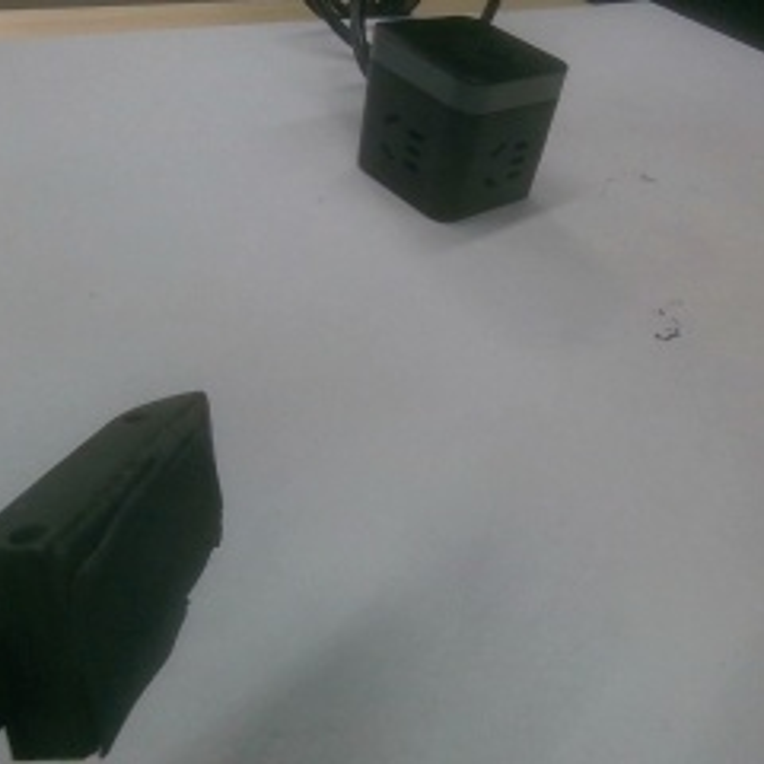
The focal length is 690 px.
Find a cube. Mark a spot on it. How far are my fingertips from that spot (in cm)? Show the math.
Where the fingertips would meet: at (492, 428), depth ≈ 11.4 cm
Cube: at (459, 116), depth ≈ 24.7 cm
Ahead = object depth - fingertip depth = 24.7 - 11.4 = 13.3 cm
Right of the fingertips ≈ 0.0 cm
Down from the fingertips ≈ -10.3 cm
Distance = √(ahead² + right² + down²) = √(13.3² + 0.0² + (-10.3)²) = 16.8 cm
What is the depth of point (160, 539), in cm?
7.5
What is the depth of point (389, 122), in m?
0.269
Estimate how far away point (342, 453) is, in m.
0.182
